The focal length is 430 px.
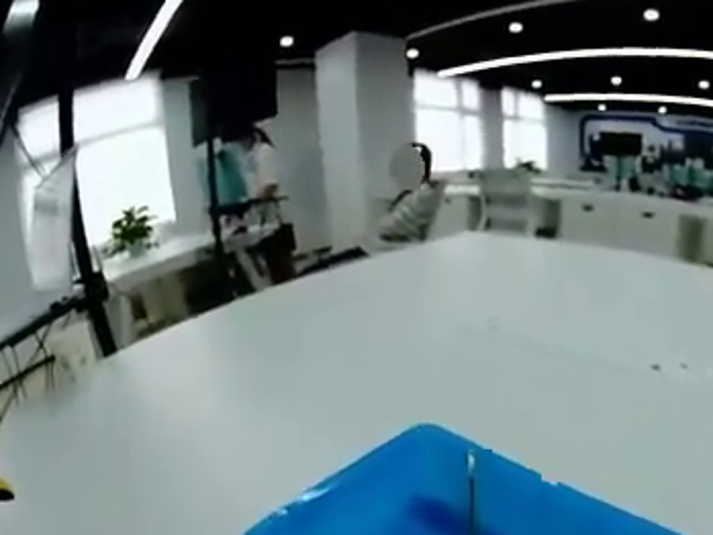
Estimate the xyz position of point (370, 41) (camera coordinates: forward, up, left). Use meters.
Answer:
(4.069, 2.363, 0.002)

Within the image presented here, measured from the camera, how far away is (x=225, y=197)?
5.972 feet

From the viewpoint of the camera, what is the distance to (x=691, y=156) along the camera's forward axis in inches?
163.01

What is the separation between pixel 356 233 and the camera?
456.2 cm

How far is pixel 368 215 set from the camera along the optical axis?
438.6 centimetres

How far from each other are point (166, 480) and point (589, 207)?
2.68 m

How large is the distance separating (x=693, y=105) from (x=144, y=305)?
21.992 feet

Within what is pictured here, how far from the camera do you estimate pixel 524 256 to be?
82.7cm

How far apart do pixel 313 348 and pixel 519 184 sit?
8.731 feet

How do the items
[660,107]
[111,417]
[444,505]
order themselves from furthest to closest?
[660,107]
[111,417]
[444,505]

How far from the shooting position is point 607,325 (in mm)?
438

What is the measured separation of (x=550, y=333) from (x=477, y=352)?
0.09 m

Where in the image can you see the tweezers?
(468,511)

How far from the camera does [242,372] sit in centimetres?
46.0

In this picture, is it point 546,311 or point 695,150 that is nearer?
point 546,311

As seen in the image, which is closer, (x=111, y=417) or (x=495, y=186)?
(x=111, y=417)

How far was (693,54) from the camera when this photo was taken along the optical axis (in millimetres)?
3179

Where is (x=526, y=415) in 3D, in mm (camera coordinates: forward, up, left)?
(293, -110, -127)
